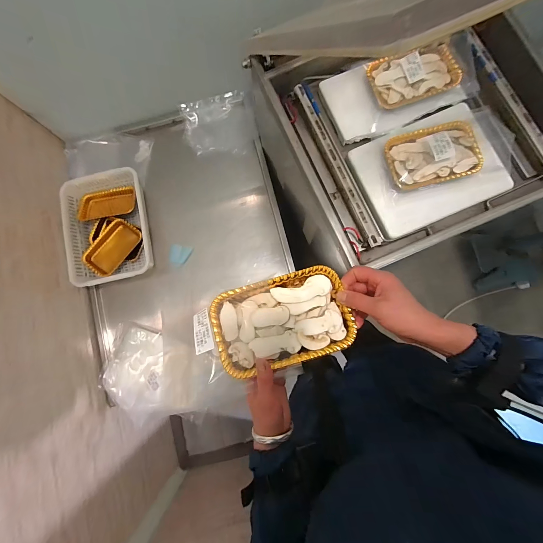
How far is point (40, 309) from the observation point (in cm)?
70.1

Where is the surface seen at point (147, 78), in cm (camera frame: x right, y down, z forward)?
(-43.1, -67.0, 91.8)

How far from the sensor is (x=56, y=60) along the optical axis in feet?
2.598

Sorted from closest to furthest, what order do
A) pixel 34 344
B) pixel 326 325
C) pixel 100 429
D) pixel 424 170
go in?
pixel 326 325 < pixel 424 170 < pixel 34 344 < pixel 100 429

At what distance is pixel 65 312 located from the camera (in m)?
0.771

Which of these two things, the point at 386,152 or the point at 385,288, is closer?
the point at 385,288

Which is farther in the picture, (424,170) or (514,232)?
(514,232)

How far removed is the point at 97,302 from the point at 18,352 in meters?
0.271

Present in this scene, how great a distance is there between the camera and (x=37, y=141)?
0.817 m

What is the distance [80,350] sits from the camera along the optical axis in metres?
0.790

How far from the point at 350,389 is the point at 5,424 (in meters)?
0.709

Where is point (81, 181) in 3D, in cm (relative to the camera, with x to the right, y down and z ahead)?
(-62.4, -29.5, 87.0)

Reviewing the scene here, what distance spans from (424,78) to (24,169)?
1059mm

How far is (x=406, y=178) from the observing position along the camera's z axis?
565mm

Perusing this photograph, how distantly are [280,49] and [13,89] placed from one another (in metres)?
0.780

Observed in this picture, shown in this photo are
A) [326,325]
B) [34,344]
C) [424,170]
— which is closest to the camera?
[326,325]

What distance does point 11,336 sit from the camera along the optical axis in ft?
2.017

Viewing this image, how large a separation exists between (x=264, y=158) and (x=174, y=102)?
40.4 centimetres

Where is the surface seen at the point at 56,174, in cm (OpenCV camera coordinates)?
(-71.5, -32.3, 88.1)

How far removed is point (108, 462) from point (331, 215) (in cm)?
93.4

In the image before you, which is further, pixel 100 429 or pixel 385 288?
pixel 100 429

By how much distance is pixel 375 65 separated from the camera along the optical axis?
58.6cm

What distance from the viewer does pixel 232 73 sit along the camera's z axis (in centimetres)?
91.9
